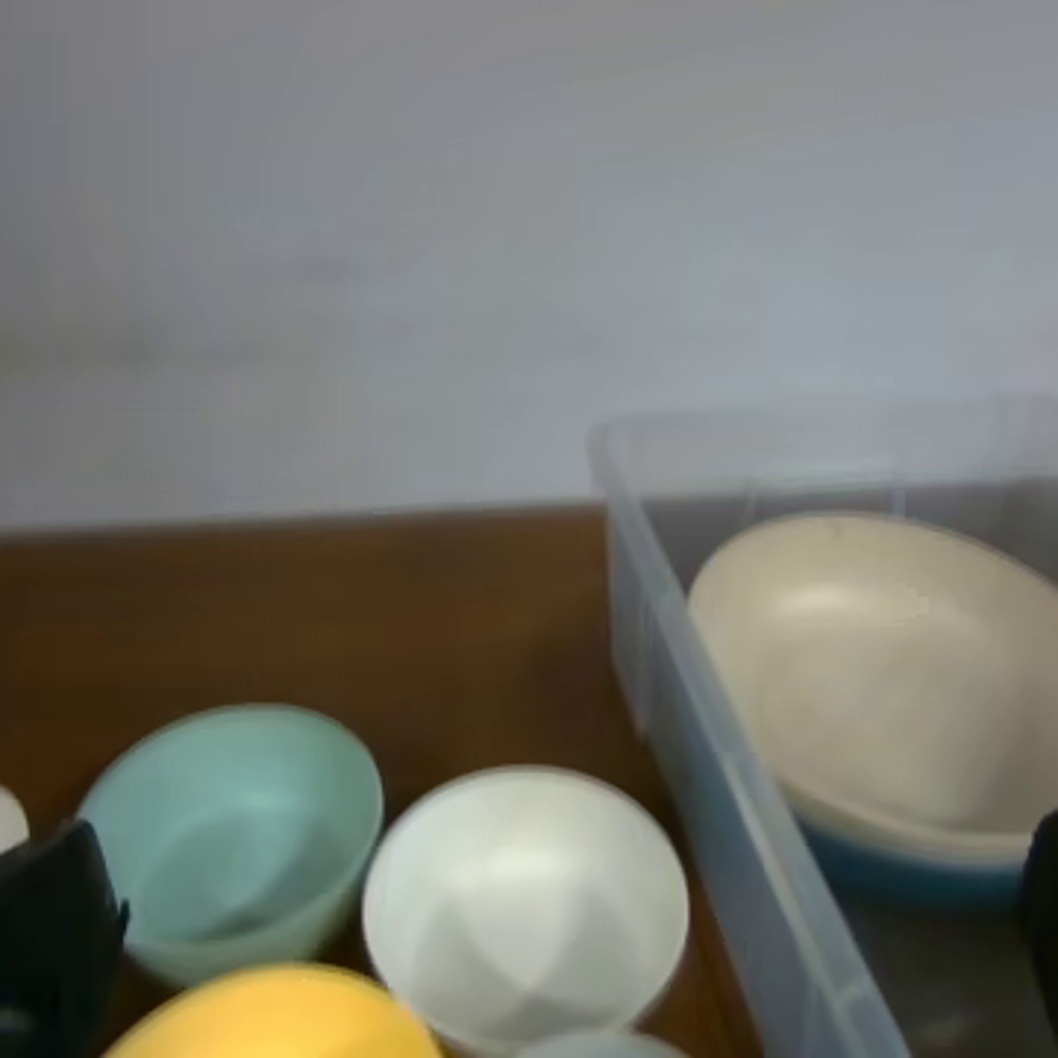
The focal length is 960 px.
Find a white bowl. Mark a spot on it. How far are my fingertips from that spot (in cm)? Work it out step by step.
Where the fingertips would meet: at (570, 870), depth ≈ 9.5 cm
White bowl: at (527, 880), depth ≈ 41.1 cm
Ahead = object depth - fingertip depth = 41.1 - 9.5 = 31.6 cm
Right of the fingertips ≈ -2.2 cm
Down from the fingertips ≈ 11.6 cm
Total distance = sqrt(ahead^2 + right^2 + down^2) = sqrt(31.6^2 + (-2.2)^2 + 11.6^2) = 33.7 cm
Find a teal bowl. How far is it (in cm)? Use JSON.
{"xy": [233, 809], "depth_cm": 43.5}
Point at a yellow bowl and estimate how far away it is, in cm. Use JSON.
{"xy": [286, 1012], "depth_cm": 32.5}
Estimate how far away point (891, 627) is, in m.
0.502
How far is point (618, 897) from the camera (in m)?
0.399
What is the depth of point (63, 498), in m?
0.618
